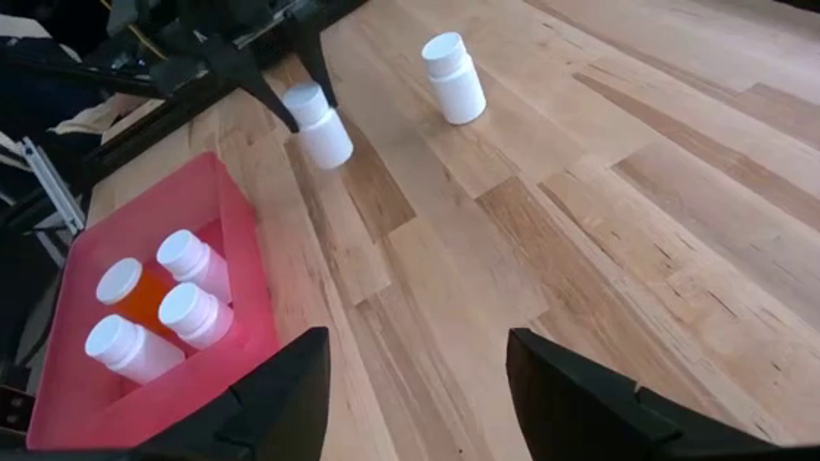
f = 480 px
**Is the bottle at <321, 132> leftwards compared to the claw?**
yes

